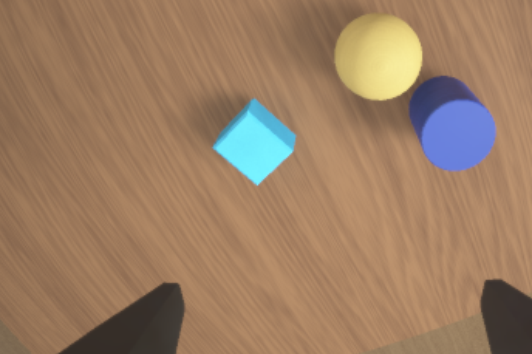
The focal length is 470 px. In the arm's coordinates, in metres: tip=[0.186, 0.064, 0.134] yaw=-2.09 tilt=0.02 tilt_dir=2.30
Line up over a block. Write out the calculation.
Block: at (255, 141)
Going straight down, the gripper lands at: (332, 130)
Offset right in the picture ≈ -0.037 m
Offset up in the picture ≈ 0.004 m
Picture right, in the arm's axes = (cos(yaw), sin(yaw)) = (cos(-2.09), sin(-2.09)) = (-0.496, -0.868)
Picture up, in the arm's axes = (-sin(yaw), cos(yaw)) = (0.868, -0.496)
Move = offset right × picture right + offset up × picture up = -0.037 × (-0.496, -0.868) + 0.004 × (0.868, -0.496) = (0.022, 0.030) m
New position = tip + move = (0.186, 0.064) + (0.022, 0.030) = (0.208, 0.094) m
Length of the move = √(0.022² + 0.030²) = 0.037 m
Lined up before the move (within 0.02 m)? 0.037 ≥ 0.02, so no
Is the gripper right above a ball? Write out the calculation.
Ball: at (378, 56)
Going straight down, the gripper lands at: (332, 130)
Offset right in the picture ≈ 0.019 m
Offset up in the picture ≈ 0.050 m
Picture right, in the arm's axes = (cos(yaw), sin(yaw)) = (cos(-2.09), sin(-2.09)) = (-0.496, -0.868)
Picture up, in the arm's axes = (-sin(yaw), cos(yaw)) = (0.868, -0.496)
Move = offset right × picture right + offset up × picture up = 0.019 × (-0.496, -0.868) + 0.050 × (0.868, -0.496) = (0.034, -0.041) m
New position = tip + move = (0.186, 0.064) + (0.034, -0.041) = (0.220, 0.023) m
Length of the move = √(0.034² + (-0.041)²) = 0.053 m
Lined up (within 0.02 m)? 0.053 ≥ 0.02, so no
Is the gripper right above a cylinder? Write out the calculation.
Cylinder: at (450, 124)
Going straight down, the gripper lands at: (332, 130)
Offset right in the picture ≈ 0.053 m
Offset up in the picture ≈ 0.019 m
Picture right, in the arm's axes = (cos(yaw), sin(yaw)) = (cos(-2.09), sin(-2.09)) = (-0.496, -0.868)
Picture up, in the arm's axes = (-sin(yaw), cos(yaw)) = (0.868, -0.496)
Move = offset right × picture right + offset up × picture up = 0.053 × (-0.496, -0.868) + 0.019 × (0.868, -0.496) = (-0.010, -0.055) m
New position = tip + move = (0.186, 0.064) + (-0.010, -0.055) = (0.176, 0.009) m
Length of the move = √((-0.010)² + (-0.055)²) = 0.056 m
Lined up (within 0.02 m)? 0.056 ≥ 0.02, so no
